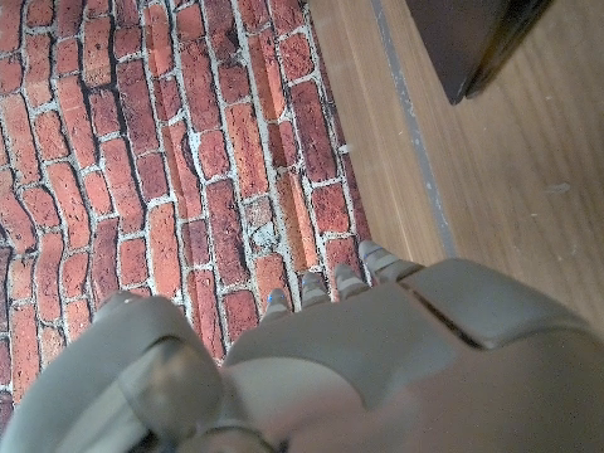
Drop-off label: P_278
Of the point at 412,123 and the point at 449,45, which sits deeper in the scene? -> point at 412,123
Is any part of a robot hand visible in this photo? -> Yes, a grey robot hand is visible at the bottom.
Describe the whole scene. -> A smooth grey robotic hand fills the lower part of the view, with its fingertips pointing up the frame. On the left is a wrinkled sheet printed with red bricks and pale mortar, and on the right is a bare wood-look surface with a grey line running along it. The corner of a dark object shows at the top right.
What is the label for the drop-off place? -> The drop-off label is P_278.
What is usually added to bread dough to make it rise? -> Yeast
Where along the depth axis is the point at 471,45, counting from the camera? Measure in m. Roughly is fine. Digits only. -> 0.14
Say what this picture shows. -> A grey robot hand is held over a wood-look surface that is partly covered by a sheet with a red brick pattern.
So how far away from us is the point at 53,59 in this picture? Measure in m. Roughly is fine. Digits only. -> 0.58
